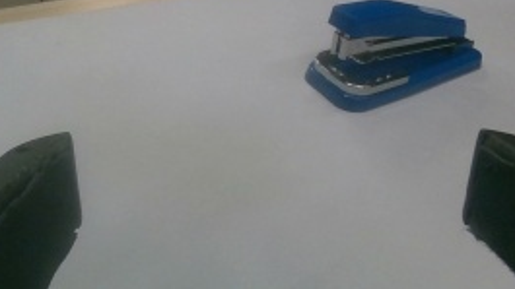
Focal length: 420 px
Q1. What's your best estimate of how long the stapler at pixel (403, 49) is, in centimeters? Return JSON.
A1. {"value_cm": 11.7}

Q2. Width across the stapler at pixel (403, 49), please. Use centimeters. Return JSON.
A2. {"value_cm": 6.7}

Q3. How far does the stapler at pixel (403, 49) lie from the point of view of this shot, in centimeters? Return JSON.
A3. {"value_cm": 28.7}

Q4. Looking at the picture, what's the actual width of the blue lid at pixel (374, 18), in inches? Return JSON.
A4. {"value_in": 0.9}

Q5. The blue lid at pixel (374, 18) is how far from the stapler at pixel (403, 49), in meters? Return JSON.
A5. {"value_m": 0.045}

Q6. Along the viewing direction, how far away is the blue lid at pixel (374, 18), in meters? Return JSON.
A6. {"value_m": 0.256}

